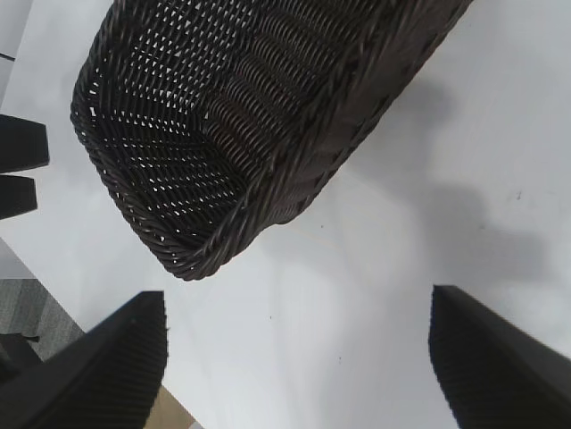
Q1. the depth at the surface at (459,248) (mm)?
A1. 262 millimeters

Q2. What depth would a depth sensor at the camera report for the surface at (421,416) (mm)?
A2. 252 millimeters

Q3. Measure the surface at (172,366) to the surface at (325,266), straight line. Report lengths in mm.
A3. 149 millimeters

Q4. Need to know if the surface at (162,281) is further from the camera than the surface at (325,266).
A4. Yep

